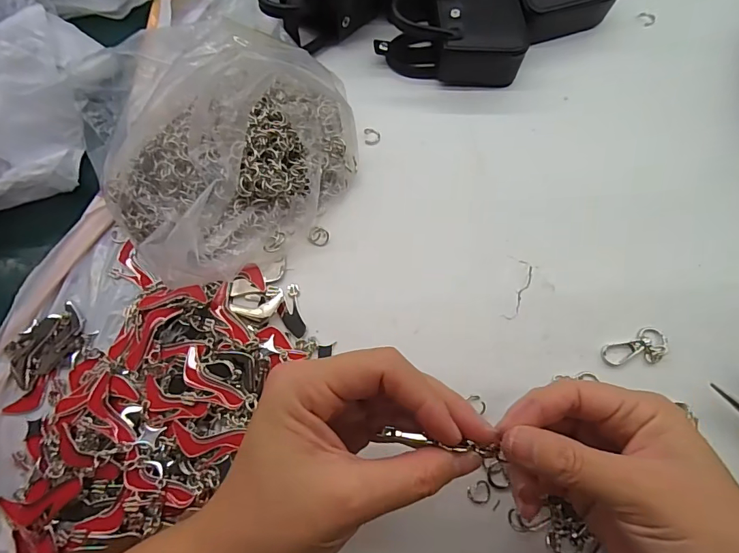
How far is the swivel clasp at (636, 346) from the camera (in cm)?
26.3
